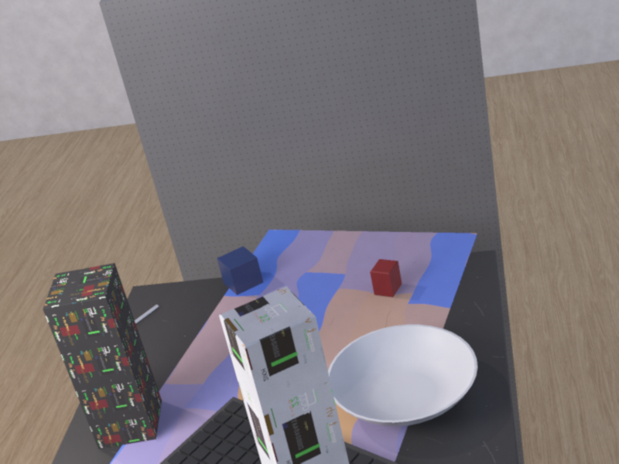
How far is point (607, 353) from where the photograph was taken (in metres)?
2.446

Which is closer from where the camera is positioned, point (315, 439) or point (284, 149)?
point (315, 439)

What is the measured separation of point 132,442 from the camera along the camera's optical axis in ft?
3.752

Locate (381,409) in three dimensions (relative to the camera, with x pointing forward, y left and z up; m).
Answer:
(1.108, -0.082, -0.203)

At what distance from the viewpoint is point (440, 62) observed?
4.799 ft

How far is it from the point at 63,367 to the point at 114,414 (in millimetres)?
1798

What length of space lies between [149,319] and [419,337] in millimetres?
408

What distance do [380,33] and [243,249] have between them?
15.07 inches

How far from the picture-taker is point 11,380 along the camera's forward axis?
2.832 m

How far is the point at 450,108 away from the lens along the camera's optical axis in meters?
1.500

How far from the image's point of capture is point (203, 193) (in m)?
1.627

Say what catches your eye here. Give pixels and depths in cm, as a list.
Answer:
- bowl [402,374]: 115.4 cm
- block [386,278]: 128.7 cm
- box [104,355]: 107.8 cm

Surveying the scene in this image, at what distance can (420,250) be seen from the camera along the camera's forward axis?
138.7cm

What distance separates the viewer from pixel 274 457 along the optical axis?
568 mm

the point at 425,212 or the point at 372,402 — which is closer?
the point at 372,402

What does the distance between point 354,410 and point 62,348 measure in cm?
33.3

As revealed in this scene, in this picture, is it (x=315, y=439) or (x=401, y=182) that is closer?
(x=315, y=439)

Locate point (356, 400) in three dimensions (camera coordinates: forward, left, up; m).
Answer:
(1.120, -0.054, -0.195)
